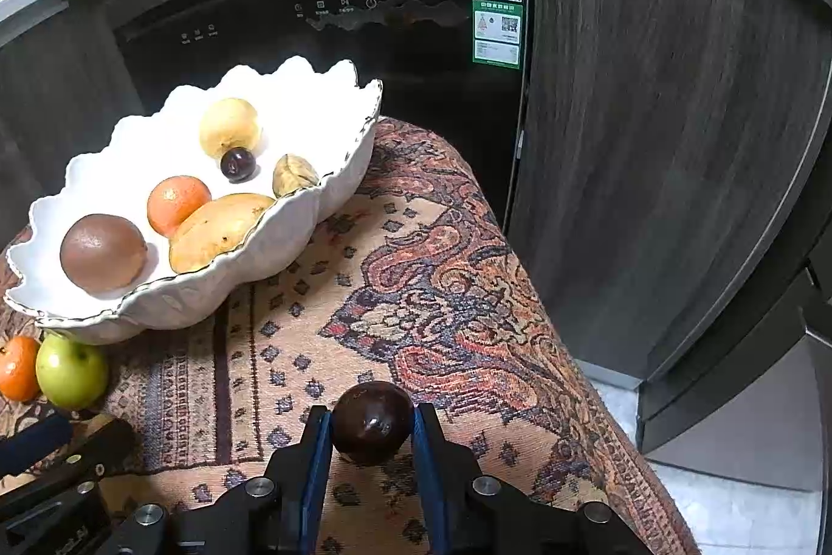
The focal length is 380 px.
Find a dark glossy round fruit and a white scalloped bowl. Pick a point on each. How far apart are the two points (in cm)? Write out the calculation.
Dark glossy round fruit: pixel (373, 412), depth ≈ 11.1 cm
White scalloped bowl: pixel (323, 118), depth ≈ 25.1 cm
Offset in the image plane ≈ 18.0 cm
Depth offset = 25.1 - 11.1 = 14.0 cm
Distance = sqrt(offset in the image plane^2 + depth offset^2) = sqrt(18.0^2 + 14.0^2) = 22.8 cm
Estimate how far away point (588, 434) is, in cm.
14.9
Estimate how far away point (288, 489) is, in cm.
7.8
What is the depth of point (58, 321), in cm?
12.2
